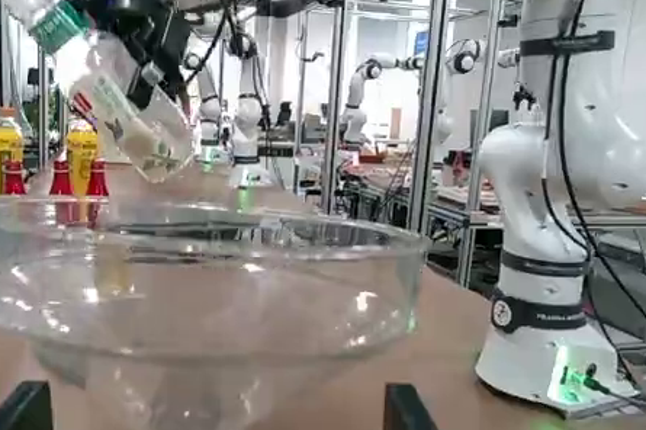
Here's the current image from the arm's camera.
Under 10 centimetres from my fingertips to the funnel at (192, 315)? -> Yes.
